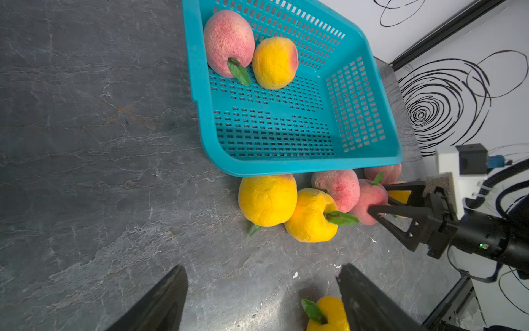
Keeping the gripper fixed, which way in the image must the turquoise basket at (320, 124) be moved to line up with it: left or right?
left
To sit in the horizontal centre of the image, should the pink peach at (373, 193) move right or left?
left
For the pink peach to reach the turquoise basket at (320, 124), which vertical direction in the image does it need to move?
up
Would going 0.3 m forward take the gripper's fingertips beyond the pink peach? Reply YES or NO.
YES
